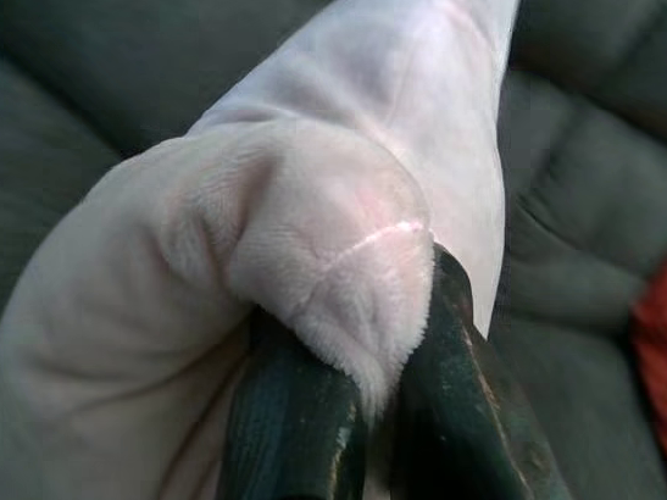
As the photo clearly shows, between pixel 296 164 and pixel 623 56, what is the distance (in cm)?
65.9

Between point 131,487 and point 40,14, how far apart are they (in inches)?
16.71

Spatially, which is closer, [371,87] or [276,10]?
[371,87]

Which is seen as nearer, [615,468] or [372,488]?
[372,488]

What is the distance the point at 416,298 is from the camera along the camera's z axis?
61 millimetres

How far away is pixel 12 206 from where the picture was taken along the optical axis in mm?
332

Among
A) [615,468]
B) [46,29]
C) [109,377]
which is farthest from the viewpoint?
[615,468]

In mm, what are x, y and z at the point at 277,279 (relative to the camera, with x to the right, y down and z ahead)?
(-7, 4, 60)

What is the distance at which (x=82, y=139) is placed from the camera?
41.3 centimetres

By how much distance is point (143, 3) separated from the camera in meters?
0.390

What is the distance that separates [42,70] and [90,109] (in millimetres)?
48

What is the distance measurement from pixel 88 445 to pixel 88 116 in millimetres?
411

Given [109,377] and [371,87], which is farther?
[371,87]

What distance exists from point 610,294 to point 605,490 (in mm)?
312

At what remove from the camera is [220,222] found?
0.221 ft

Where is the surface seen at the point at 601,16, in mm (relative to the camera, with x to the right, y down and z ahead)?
(283, -246, 524)

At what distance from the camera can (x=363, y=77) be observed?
14.6 centimetres

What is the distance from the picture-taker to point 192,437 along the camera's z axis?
0.293 feet

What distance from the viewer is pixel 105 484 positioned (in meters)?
0.089

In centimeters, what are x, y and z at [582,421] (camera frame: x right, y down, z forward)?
(33.1, 22.9, 66.9)

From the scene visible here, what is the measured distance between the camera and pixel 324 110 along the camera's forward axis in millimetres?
135

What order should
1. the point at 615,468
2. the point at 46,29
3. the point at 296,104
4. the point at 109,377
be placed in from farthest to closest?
the point at 615,468 → the point at 46,29 → the point at 296,104 → the point at 109,377

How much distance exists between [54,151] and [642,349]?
2.741ft
